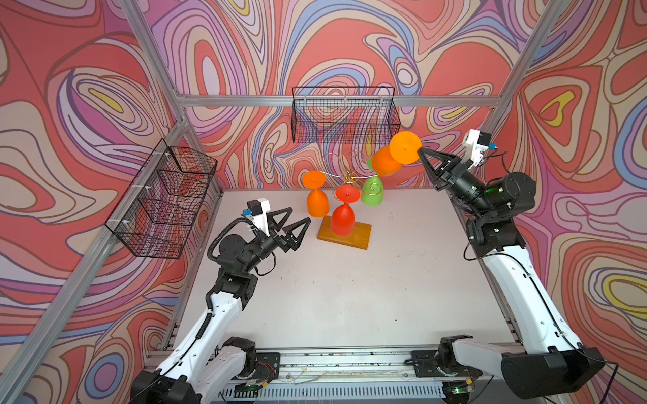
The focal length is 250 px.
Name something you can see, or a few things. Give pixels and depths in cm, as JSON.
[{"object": "gold wire glass rack", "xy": [356, 158], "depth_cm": 116.0}, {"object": "wooden rack base", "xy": [360, 237], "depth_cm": 104.3}, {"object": "red wine glass", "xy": [342, 216], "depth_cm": 79.9}]
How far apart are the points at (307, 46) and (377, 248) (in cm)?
77.7
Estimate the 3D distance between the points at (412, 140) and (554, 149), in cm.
50.4
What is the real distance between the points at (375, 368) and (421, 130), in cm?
91.6
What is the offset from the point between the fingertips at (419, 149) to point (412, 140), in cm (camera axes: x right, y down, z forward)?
-1.7, -2.0, -0.2
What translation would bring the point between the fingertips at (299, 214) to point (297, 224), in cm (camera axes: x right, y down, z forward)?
0.2, 2.5, -6.2
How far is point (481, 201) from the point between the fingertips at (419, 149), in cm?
17.1
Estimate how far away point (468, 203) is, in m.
0.535
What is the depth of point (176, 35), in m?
0.778
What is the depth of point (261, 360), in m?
0.744
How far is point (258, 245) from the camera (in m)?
0.612
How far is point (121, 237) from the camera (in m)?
0.627
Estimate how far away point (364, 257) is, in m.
0.994
